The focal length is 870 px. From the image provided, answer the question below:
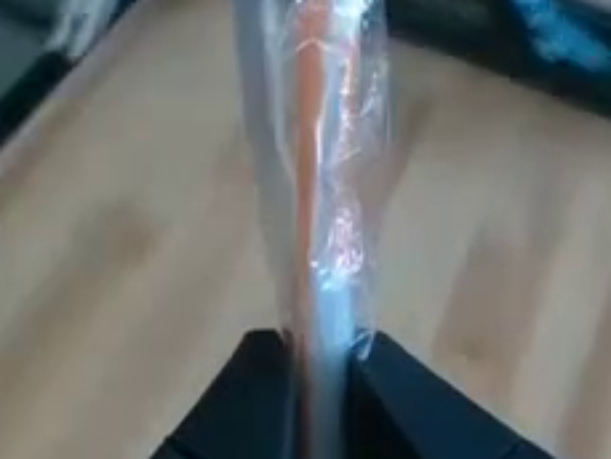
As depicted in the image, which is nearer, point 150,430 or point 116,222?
point 150,430

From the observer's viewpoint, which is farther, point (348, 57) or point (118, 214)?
point (118, 214)

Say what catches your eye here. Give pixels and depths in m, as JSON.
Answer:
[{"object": "wrapped toothbrush", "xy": [313, 188], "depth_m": 0.095}]

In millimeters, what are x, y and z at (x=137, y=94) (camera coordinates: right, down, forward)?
(-85, -68, 436)

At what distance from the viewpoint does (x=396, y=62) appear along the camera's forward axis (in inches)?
18.58

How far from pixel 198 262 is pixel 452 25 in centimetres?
20.0

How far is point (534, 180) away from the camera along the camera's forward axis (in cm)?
44.0

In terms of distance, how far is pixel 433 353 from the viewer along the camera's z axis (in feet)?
1.244

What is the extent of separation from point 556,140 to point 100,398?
0.265 meters

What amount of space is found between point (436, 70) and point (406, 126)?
0.149ft

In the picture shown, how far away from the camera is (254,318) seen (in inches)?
14.81

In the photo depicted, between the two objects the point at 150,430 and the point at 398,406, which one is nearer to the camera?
the point at 398,406

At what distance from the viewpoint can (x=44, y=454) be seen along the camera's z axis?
0.329m

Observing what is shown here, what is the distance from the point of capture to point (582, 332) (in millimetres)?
396

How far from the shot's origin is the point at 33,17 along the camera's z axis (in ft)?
1.494

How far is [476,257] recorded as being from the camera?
41.0 centimetres

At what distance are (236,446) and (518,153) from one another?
1.302ft

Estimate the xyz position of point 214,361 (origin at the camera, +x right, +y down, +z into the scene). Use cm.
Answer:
(-3.8, 5.5, 36.2)
